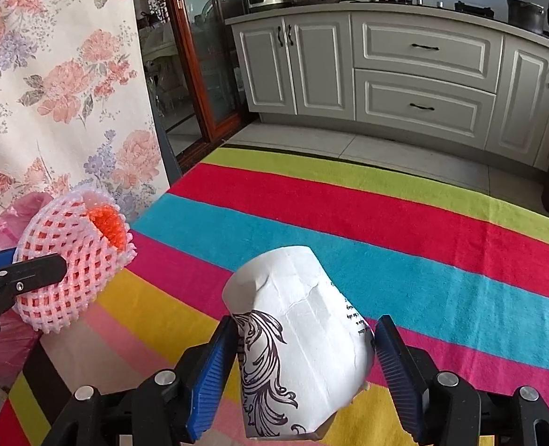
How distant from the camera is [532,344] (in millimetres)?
129

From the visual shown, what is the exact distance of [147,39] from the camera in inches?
92.79

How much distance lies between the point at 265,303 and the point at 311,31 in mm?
1614

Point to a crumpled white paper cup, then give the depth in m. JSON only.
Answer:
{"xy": [304, 340], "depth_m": 0.087}

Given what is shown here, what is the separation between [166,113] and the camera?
2.573 metres

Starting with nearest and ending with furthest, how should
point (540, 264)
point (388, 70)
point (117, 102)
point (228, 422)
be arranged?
point (228, 422)
point (540, 264)
point (117, 102)
point (388, 70)

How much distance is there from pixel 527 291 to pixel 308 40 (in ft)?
5.206

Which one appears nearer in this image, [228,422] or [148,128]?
[228,422]

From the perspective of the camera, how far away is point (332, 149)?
1.543m

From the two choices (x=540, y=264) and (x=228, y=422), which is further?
(x=540, y=264)

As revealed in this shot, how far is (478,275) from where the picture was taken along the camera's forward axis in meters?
0.182

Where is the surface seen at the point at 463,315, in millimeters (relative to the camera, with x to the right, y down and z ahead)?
(132, 62, 163)

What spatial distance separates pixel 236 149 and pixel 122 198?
1.014ft

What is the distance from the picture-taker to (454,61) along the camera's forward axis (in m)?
0.994

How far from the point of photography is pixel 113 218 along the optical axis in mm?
188

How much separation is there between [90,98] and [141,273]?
15.35 inches

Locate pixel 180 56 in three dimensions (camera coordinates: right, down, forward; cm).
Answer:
(-60.5, -103.6, 151.7)

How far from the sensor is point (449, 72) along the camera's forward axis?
3.435ft
